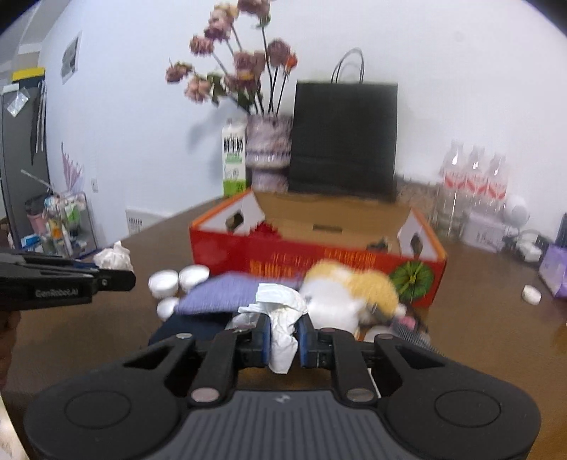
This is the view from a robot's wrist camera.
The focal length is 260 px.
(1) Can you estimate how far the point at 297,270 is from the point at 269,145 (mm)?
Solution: ~430 mm.
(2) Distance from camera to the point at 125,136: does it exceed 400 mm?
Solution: Yes.
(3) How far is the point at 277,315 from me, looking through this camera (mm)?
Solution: ~125 mm.
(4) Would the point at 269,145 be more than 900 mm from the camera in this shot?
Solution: No.
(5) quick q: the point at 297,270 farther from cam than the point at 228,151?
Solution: No.
